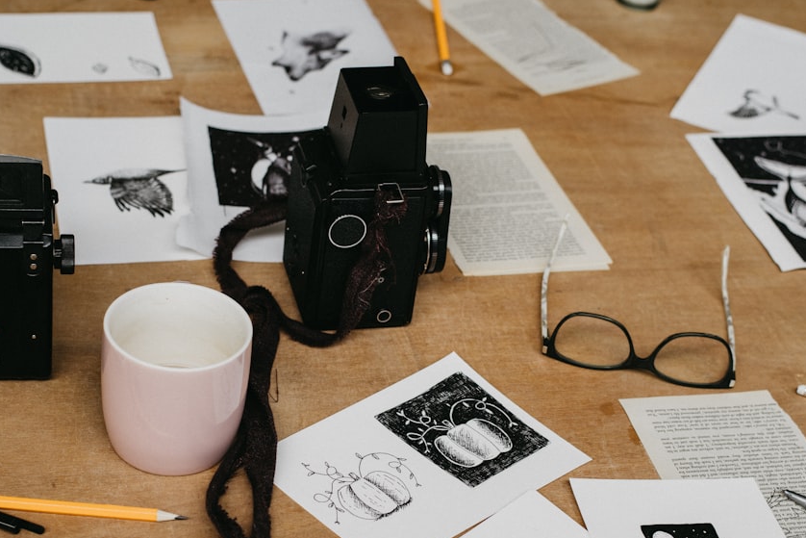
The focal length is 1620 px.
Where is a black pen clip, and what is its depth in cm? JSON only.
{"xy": [2, 520], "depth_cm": 91.2}
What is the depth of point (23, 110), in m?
1.239
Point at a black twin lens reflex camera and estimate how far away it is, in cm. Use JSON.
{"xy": [350, 191], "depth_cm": 101.9}
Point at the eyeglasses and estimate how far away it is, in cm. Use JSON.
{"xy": [622, 353], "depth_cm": 110.8}
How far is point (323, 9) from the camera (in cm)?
142.6
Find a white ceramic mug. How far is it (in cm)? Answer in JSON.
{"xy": [173, 375], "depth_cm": 89.6}
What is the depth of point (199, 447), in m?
0.944
